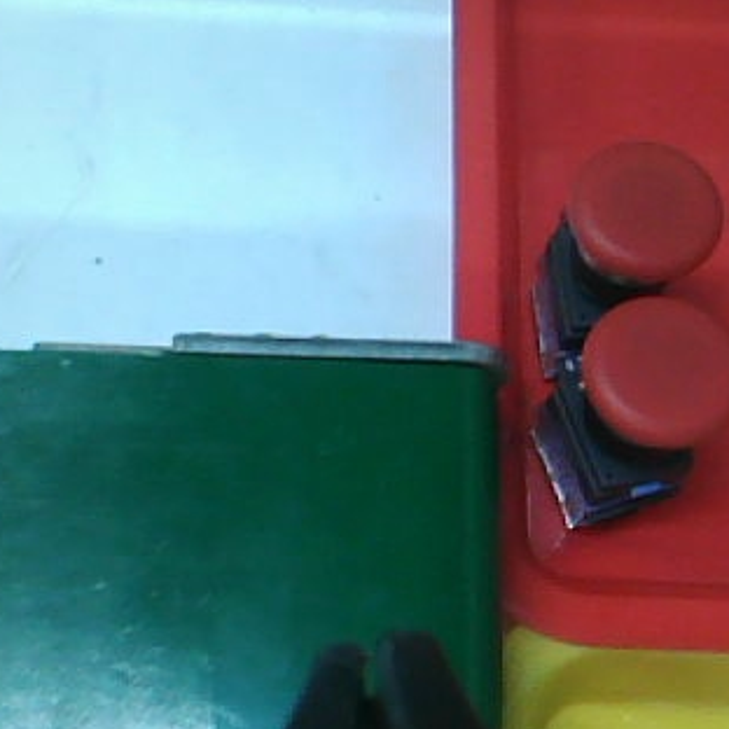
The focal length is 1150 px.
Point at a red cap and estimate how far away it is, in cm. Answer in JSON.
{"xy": [643, 211], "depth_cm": 28.2}
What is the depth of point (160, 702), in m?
0.24
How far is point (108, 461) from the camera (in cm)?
26.0
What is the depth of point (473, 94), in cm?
34.6
